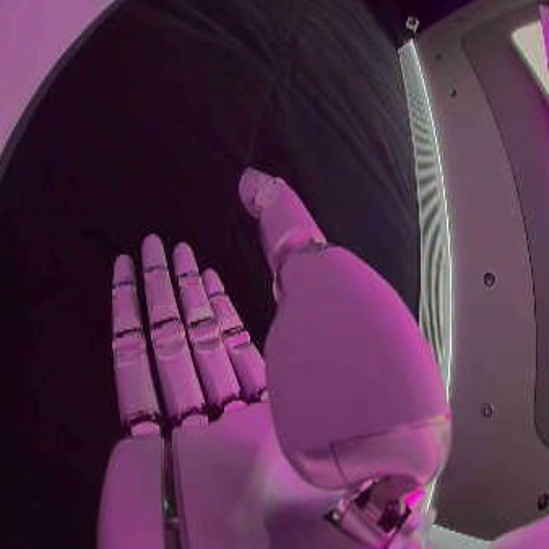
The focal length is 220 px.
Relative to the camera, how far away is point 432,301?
52.81 inches

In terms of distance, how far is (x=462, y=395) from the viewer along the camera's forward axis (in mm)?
1109

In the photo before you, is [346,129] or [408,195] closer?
[346,129]

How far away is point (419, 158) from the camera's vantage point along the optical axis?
5.131 ft

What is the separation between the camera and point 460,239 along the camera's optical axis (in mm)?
1278

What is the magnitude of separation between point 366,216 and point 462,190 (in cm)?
108.4

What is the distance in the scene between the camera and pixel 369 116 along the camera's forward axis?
44.33 inches

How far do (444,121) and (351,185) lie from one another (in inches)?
57.74

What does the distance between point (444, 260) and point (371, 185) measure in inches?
33.42

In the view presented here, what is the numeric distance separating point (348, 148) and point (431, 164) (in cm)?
114.5

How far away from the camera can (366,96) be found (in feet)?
3.70

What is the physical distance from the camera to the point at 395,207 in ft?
4.05

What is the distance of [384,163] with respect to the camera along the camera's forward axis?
119.0 centimetres

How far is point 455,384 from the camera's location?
1.17 meters

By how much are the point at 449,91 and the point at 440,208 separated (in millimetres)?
979

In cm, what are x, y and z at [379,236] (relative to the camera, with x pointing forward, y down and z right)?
(107.1, -16.2, 55.3)

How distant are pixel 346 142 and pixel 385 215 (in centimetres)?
42.7

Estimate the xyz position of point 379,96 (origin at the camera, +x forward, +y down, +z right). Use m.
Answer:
(1.256, -1.019, 0.738)

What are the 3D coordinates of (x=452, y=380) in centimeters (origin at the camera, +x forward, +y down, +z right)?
(119.2, 62.2, 127.2)
